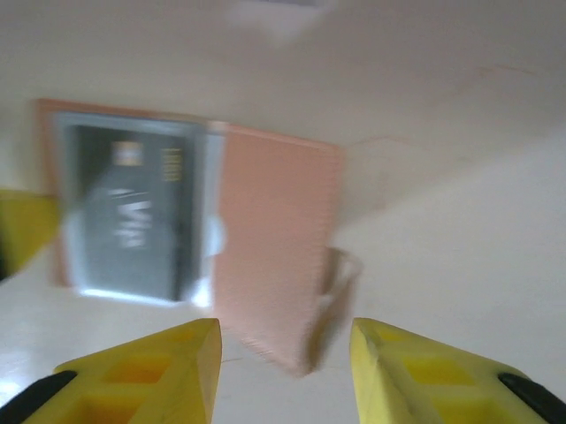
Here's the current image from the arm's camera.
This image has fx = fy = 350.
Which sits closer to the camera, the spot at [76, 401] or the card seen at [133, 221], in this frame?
The spot at [76, 401], it seems.
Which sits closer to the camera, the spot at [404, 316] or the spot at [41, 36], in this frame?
The spot at [41, 36], it seems.
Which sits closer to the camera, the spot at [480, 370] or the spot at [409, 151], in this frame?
The spot at [480, 370], it seems.
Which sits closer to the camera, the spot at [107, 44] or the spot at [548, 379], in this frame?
The spot at [107, 44], it seems.
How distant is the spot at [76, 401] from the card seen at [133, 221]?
That's roughly 5.0 in.
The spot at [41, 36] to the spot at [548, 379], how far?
They're about 12.8 in apart.
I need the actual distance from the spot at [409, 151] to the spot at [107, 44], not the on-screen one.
It's about 5.9 in.
